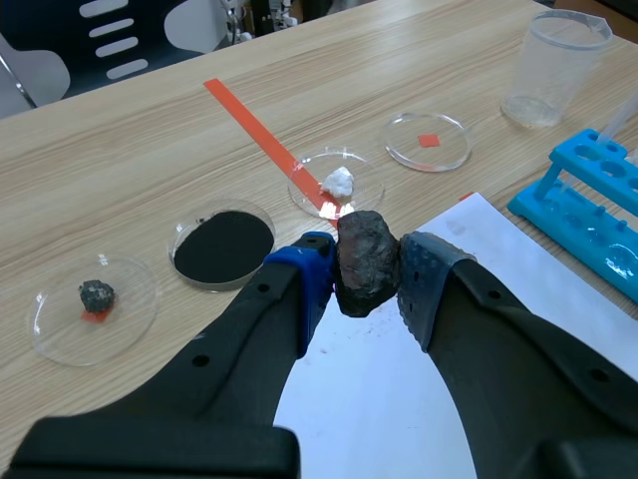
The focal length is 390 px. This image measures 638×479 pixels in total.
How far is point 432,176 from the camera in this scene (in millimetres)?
388

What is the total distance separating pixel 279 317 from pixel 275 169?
30.8cm

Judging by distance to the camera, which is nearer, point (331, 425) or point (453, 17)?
point (331, 425)

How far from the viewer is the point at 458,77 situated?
495 mm

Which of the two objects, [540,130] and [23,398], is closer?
[23,398]

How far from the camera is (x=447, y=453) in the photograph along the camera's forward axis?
24.2cm

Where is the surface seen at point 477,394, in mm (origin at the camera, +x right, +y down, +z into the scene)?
(39, 38, 100)

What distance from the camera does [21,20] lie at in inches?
31.61

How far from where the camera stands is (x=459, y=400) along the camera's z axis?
110 millimetres

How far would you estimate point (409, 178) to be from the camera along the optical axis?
38.7 centimetres

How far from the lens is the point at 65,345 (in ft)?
0.922

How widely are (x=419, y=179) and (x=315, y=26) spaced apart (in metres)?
0.332

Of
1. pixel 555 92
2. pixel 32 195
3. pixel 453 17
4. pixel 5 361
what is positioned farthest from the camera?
pixel 453 17

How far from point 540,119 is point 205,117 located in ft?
1.221

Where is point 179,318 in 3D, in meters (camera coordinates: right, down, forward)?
(-0.108, 0.054, 0.295)

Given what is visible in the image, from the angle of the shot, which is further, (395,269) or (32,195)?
(32,195)

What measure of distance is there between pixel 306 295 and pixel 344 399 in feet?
0.553

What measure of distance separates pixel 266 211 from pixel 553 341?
30.2 centimetres

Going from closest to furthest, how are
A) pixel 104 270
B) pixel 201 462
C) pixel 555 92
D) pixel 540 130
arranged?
pixel 201 462 < pixel 104 270 < pixel 555 92 < pixel 540 130

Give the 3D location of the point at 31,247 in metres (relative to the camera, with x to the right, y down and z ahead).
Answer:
(-0.249, 0.001, 0.332)

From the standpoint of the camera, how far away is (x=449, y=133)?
428 mm

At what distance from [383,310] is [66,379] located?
0.752ft

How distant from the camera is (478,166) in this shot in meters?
0.398
